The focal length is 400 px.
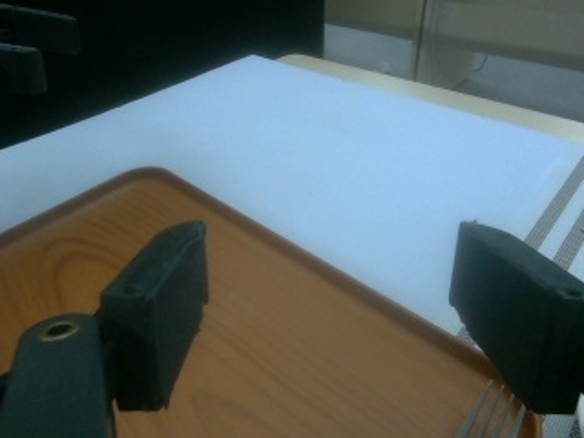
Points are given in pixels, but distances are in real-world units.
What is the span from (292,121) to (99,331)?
1.427ft

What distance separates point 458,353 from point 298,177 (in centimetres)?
22.1

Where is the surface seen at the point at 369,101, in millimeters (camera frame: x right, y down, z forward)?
(100, -152, 510)

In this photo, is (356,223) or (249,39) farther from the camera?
(249,39)

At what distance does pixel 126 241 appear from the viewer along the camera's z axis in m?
0.32

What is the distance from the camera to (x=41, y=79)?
0.22 meters

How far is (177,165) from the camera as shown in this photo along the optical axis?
16.23 inches

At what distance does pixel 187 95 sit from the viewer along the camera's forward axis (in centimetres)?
54.1

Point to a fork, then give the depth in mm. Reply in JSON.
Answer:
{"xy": [491, 413], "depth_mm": 200}

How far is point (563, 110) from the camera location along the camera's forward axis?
1870mm

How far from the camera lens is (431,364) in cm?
22.3

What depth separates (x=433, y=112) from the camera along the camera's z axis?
47.4 centimetres

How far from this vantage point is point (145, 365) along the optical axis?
68 millimetres

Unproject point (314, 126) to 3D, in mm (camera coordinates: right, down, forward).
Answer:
(27, -108, 464)

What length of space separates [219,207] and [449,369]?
216 millimetres

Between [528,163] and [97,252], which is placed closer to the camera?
[97,252]

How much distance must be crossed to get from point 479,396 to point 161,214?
0.27 m

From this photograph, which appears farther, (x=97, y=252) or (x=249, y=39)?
(x=249, y=39)
